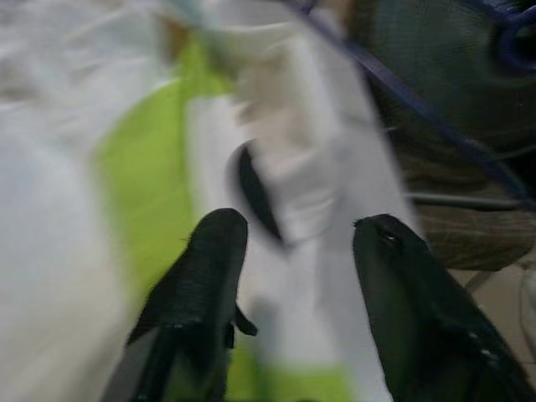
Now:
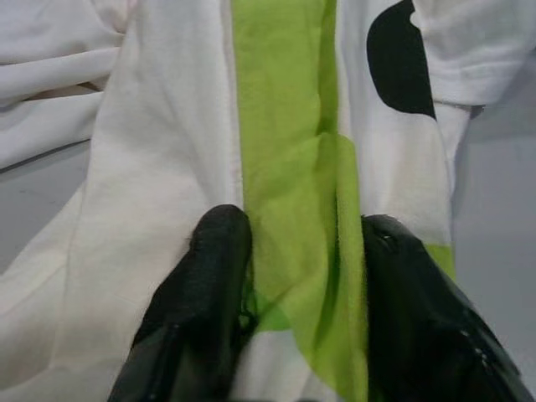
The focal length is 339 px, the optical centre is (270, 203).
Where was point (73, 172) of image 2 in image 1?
out of view
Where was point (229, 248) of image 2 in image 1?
on the gripper
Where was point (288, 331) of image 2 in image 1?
out of view
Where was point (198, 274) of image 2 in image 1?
on the gripper
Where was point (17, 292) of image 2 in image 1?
out of view
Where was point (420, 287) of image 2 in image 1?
on the gripper
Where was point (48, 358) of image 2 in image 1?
out of view
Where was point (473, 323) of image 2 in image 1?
on the gripper
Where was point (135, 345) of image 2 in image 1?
on the gripper
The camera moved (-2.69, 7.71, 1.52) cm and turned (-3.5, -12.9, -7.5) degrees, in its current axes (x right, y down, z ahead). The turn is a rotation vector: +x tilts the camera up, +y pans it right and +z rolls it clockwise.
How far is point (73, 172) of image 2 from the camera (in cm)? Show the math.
In image 1: out of view, so can't triangulate
Depth by eye ≈ 13.1 cm
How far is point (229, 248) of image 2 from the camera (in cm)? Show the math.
In image 1: it moves with the camera, so can't triangulate
Depth by eye ≈ 7.6 cm
